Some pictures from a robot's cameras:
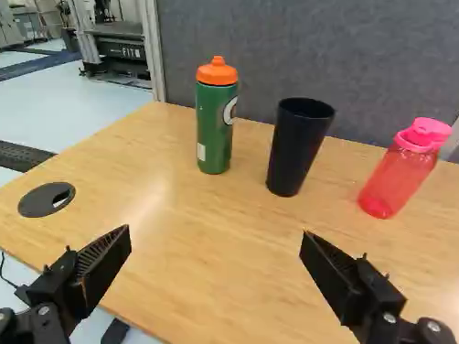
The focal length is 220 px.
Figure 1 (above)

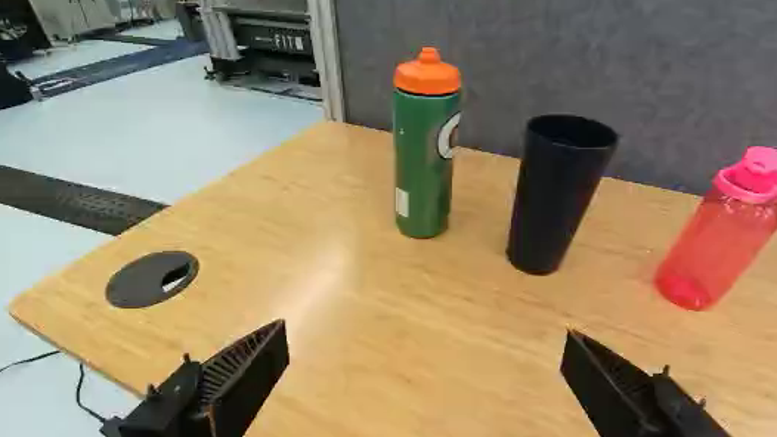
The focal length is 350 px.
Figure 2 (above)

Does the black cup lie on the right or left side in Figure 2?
Right

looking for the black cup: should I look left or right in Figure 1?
Right

